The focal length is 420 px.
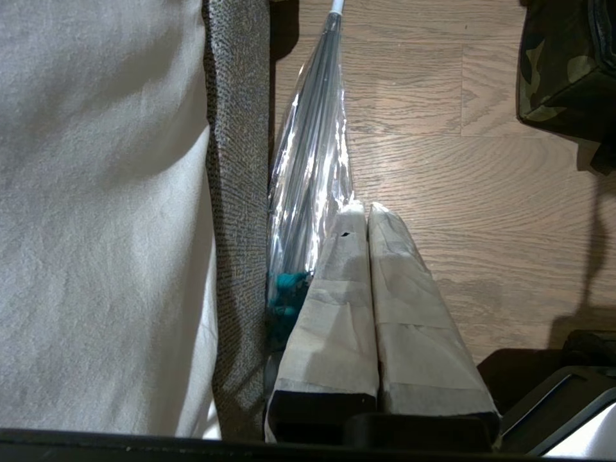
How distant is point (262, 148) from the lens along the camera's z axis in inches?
17.13

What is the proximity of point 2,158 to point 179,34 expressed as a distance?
13.5cm

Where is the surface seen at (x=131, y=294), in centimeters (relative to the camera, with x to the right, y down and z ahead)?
(-6.5, 2.4, 15.7)

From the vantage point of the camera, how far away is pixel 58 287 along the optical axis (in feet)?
0.40

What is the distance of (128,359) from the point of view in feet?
0.49

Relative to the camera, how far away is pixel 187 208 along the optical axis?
0.698ft

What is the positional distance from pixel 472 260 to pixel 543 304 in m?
0.12

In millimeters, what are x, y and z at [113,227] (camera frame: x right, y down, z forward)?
(-71, -1, 156)

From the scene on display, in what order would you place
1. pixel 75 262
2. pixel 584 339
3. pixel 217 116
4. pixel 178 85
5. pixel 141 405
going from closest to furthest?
pixel 75 262 → pixel 141 405 → pixel 178 85 → pixel 217 116 → pixel 584 339

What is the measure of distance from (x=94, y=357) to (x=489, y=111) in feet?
1.92

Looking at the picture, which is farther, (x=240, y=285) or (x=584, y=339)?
(x=584, y=339)

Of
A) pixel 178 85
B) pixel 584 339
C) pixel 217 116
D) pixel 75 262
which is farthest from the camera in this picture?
pixel 584 339

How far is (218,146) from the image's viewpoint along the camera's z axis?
0.940 feet

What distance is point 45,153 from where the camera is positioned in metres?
0.12

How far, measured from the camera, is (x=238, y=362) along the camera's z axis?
13.37 inches

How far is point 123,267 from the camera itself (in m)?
0.16

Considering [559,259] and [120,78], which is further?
[559,259]

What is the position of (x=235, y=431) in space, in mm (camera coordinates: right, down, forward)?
(-58, 162, 334)

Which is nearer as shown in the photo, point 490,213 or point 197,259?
point 197,259

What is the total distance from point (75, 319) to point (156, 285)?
4.7 cm

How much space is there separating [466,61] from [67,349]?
0.61m

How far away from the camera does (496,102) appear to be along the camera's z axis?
572 mm

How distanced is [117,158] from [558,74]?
498 millimetres
